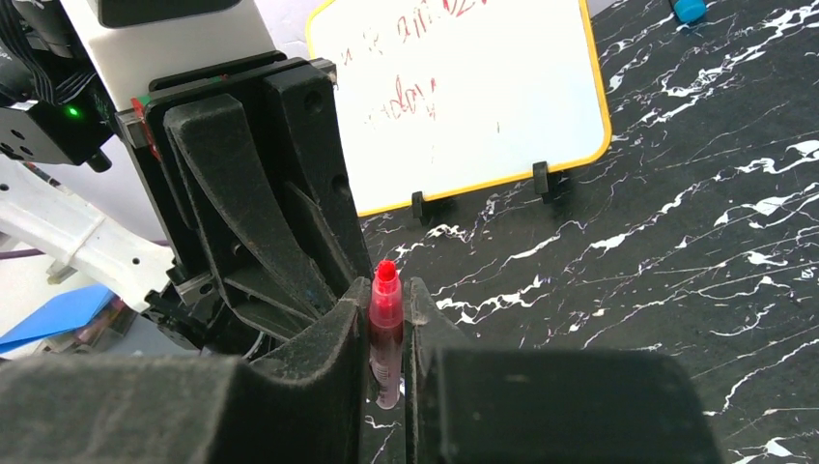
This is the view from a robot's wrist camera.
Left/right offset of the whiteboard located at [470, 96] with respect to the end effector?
Right: 75 millimetres
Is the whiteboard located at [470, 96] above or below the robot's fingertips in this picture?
Above
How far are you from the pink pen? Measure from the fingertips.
About 31 millimetres
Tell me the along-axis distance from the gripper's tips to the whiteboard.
About 309 millimetres
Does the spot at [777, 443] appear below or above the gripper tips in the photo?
Below
